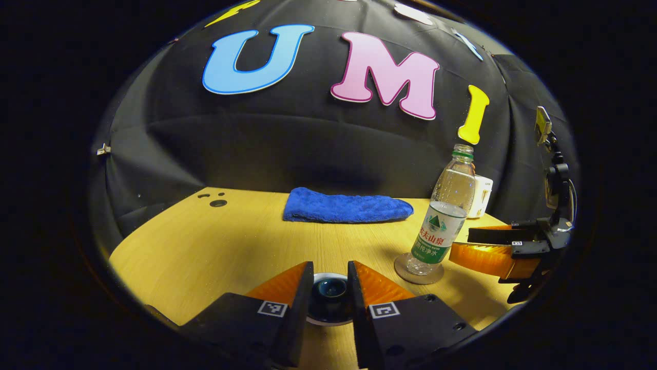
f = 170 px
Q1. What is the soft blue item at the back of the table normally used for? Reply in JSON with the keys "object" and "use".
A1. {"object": "towel", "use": "wiping or drying things"}

Q2. Looking from the camera, how much further away is the blue towel near (347, 206) than the point near (205, 247), in meters? Round it.
A2. about 0.25 m

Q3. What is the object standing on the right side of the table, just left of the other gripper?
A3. It is a clear plastic bottle with a label.

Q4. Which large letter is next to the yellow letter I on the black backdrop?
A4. The pink letter M

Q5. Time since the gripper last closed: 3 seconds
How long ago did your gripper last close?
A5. 3 seconds ago

